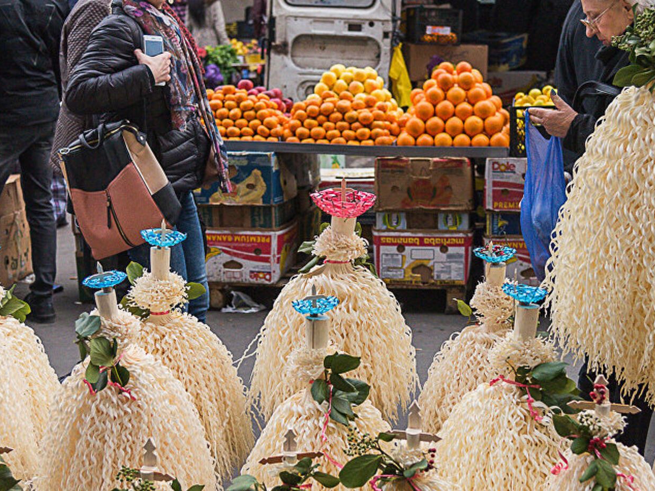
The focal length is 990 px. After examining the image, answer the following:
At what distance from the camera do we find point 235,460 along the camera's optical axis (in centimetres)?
270

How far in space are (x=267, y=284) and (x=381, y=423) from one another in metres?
3.36

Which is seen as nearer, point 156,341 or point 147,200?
point 156,341

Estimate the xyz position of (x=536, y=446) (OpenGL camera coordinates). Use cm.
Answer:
(41, -40, -195)

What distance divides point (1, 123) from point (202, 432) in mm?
3053

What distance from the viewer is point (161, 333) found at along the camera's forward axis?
8.33ft

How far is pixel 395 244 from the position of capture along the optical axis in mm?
5231

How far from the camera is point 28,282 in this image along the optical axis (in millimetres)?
6053

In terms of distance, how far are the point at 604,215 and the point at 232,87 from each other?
410 centimetres

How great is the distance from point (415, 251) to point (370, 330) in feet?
8.60

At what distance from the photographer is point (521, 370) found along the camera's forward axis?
1.96m

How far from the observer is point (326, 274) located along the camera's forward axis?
8.73 feet

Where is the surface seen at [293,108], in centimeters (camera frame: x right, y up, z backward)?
(-19, 78, -558)

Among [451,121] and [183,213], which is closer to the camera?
[183,213]

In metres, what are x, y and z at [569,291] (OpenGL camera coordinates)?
(0.53, -0.10, -2.14)

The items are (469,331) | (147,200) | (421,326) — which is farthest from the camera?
(421,326)

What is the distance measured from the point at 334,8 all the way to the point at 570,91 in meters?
4.09

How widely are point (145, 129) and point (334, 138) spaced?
6.82 ft

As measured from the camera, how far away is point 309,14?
6888 millimetres

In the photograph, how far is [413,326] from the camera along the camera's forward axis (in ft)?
16.7

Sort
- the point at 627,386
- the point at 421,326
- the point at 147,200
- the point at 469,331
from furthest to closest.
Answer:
1. the point at 421,326
2. the point at 147,200
3. the point at 469,331
4. the point at 627,386

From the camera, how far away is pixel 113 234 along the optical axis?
11.1ft
